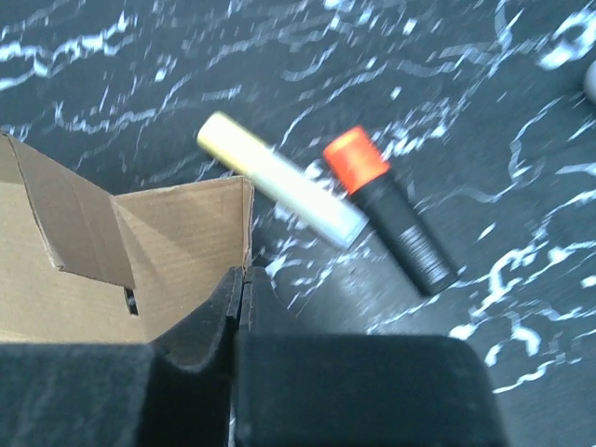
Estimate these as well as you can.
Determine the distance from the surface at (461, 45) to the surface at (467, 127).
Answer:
5.7 cm
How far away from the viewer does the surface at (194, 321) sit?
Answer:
8.9 cm
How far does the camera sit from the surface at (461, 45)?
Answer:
26.9 cm
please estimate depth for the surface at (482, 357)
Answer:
23.0 cm
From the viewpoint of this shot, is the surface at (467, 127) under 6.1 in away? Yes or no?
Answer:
no
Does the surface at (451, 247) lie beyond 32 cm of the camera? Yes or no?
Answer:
no
